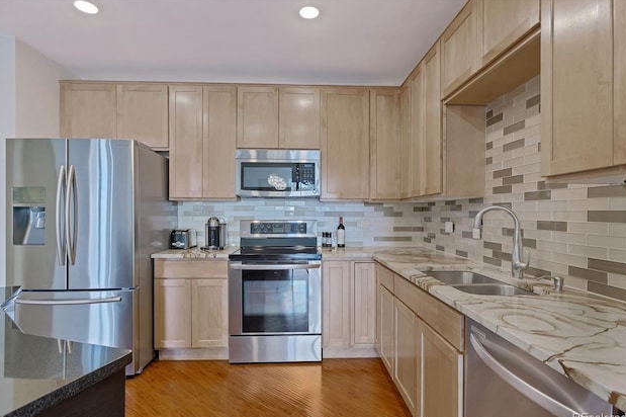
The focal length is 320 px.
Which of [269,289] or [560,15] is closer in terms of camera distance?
[560,15]

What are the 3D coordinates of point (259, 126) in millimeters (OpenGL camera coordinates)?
(-514, 789, -3082)

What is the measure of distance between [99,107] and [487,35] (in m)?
3.20

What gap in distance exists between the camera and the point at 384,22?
7.39 ft

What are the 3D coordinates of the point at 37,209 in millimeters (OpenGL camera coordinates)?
(-2079, -4, -2435)

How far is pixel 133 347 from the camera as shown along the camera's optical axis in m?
2.50

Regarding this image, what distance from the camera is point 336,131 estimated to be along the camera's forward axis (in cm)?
312

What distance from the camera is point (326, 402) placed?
2.19m

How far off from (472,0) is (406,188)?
5.05 feet

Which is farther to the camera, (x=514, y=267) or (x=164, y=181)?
(x=164, y=181)

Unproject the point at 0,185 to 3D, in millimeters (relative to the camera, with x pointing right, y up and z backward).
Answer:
(-2434, 177, -2512)

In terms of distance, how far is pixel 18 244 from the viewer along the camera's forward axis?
7.83 ft

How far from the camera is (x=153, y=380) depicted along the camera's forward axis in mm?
2497

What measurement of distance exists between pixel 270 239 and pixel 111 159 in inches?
60.6

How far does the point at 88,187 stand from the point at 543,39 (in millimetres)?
2905

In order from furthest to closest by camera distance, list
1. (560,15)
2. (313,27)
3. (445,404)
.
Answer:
(313,27) > (445,404) > (560,15)

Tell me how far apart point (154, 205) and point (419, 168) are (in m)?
2.28

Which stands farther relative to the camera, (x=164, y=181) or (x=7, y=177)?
(x=164, y=181)

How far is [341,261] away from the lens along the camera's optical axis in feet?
9.23

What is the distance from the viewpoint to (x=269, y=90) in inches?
121

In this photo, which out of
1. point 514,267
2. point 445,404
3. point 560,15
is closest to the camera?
point 560,15

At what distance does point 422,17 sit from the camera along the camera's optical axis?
216 centimetres

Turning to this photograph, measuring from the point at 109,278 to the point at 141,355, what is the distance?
27.0 inches
